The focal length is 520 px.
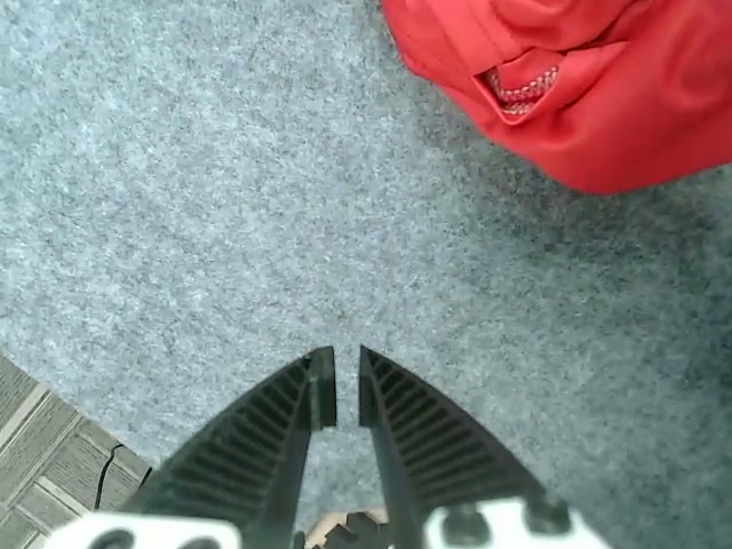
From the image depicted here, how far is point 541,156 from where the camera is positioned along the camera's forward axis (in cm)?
17.3

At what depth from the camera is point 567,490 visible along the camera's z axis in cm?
23.1

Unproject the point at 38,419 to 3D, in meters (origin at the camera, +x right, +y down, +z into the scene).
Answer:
(-0.665, 0.291, 1.054)

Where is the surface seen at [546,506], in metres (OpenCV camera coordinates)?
(0.027, 0.034, 0.078)

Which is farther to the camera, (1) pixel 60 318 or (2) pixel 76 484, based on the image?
(2) pixel 76 484

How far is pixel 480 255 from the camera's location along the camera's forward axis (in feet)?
0.693

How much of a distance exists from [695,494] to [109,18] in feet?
1.042

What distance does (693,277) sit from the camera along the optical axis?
20.9cm

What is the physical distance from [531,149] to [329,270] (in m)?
0.092

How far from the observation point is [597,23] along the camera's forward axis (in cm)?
16.1

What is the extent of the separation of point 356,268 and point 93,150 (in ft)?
0.382

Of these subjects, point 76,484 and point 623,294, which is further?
point 76,484

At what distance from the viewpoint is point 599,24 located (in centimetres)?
16.1

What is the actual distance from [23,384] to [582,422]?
1.141m

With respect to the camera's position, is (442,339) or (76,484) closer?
(442,339)

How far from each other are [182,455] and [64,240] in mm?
165

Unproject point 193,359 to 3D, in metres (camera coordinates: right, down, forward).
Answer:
(-0.076, 0.037, 0.230)

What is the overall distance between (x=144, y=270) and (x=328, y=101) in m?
0.106

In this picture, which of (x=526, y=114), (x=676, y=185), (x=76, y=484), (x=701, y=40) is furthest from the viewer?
(x=76, y=484)

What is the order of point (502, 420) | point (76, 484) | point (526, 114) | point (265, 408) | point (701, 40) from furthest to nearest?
1. point (76, 484)
2. point (502, 420)
3. point (526, 114)
4. point (701, 40)
5. point (265, 408)

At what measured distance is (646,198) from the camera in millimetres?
202

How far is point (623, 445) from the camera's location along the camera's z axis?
0.742 feet

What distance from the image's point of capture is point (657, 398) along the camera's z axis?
22.1cm
